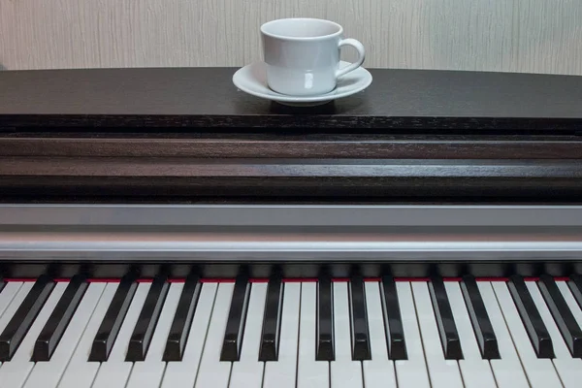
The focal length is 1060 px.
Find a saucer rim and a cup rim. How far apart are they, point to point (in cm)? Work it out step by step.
Saucer rim: pixel (305, 98), depth ~ 100.8 cm
Cup rim: pixel (302, 38), depth ~ 97.8 cm
Difference across the image ~ 5.3 cm
Depth difference = 100.8 - 97.8 = 3.0 cm
Distance = sqrt(difference across the image**2 + depth difference**2) = sqrt(5.3**2 + 3.0**2) = 6.1 cm
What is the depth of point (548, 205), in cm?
104.2
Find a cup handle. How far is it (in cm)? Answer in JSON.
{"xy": [355, 63], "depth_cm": 102.1}
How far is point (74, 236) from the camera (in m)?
1.06
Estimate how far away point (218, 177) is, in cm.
103.0
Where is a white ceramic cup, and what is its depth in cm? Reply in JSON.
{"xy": [306, 55], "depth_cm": 98.7}
